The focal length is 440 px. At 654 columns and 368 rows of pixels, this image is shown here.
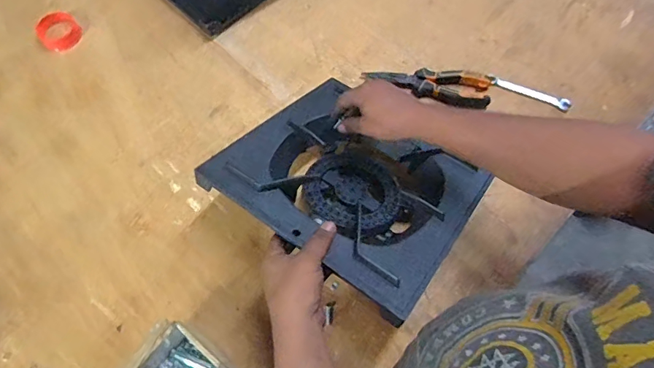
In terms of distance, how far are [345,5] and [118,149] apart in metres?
0.470

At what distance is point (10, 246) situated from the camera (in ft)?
2.029

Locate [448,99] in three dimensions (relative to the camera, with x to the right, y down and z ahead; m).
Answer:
(0.197, -0.137, 0.707)

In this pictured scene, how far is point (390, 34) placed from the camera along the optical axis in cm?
78.0

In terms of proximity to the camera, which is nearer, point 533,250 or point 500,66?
point 533,250

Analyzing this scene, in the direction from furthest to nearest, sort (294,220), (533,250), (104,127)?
(104,127), (533,250), (294,220)

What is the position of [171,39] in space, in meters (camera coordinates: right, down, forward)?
(-0.271, -0.253, 0.761)

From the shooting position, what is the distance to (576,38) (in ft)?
2.577

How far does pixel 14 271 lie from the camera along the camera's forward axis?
0.606 m

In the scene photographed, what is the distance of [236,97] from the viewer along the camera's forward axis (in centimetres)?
72.0

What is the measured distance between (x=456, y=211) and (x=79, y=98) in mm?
622

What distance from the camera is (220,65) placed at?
29.16 inches

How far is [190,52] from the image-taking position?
2.461ft

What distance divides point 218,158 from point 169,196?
0.170 metres

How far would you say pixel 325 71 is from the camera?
74.0cm

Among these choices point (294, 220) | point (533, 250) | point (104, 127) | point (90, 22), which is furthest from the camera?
point (90, 22)

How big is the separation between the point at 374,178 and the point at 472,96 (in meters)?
0.243

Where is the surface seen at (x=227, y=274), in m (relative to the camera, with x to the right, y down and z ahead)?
(-0.139, 0.127, 0.607)

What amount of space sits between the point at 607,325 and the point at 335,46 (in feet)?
2.069

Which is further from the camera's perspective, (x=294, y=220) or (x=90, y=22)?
(x=90, y=22)

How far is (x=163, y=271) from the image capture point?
61.5 centimetres

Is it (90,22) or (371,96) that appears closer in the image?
(371,96)

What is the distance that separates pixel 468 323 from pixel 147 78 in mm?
637
